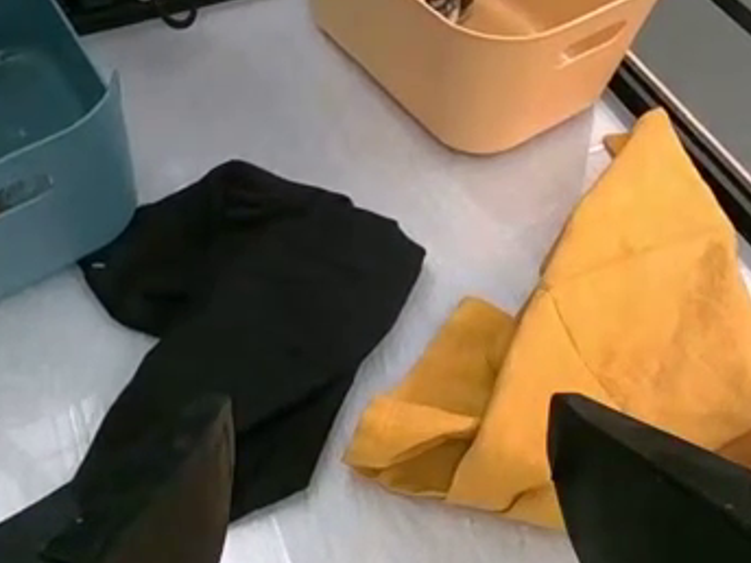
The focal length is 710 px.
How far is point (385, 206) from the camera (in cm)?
50.4
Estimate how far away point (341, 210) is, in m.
0.435
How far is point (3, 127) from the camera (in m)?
0.548
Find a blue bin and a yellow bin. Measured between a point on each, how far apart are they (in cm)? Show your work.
Blue bin: at (25, 94), depth ≈ 56.7 cm
Yellow bin: at (490, 77), depth ≈ 44.5 cm
Offset across the image ≈ 34.8 cm
Depth offset = 56.7 − 44.5 = 12.2 cm
Total distance = √(offset across the image² + depth offset²) = √(34.8² + 12.2²) = 36.9 cm
